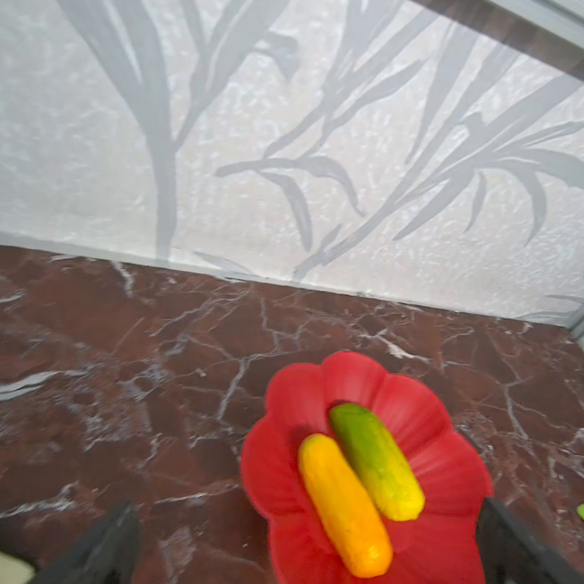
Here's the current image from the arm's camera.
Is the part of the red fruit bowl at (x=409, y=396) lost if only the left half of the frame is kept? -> Yes
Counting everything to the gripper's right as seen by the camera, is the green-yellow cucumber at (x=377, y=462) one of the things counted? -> Yes
